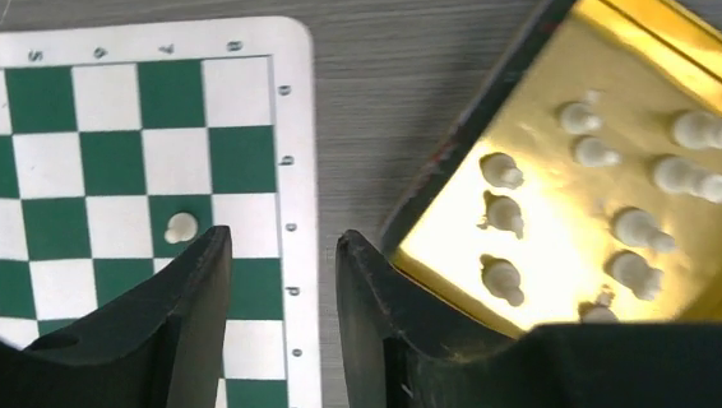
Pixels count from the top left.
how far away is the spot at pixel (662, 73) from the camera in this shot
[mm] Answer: 290
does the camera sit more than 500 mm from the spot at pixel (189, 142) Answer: no
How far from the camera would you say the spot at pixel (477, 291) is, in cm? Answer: 31.3
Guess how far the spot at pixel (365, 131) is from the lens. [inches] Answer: 11.7
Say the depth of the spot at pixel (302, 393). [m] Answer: 0.327
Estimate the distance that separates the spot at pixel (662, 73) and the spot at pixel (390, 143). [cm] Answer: 13.8
